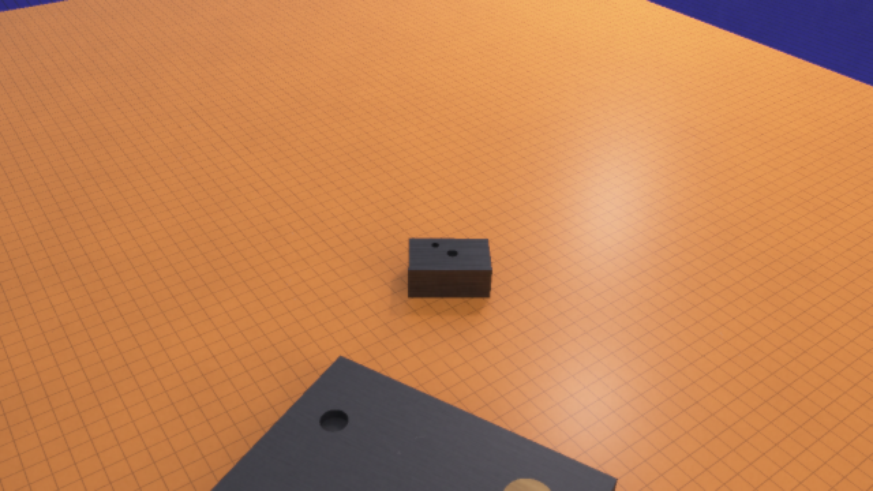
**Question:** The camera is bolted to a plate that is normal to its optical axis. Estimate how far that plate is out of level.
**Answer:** 54°.

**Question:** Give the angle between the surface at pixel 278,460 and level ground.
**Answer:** 0°.

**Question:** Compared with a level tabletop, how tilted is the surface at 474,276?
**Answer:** 87°.

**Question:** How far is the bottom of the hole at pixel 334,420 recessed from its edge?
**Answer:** 0.007m.

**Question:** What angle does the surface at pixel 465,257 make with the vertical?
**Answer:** 90°.

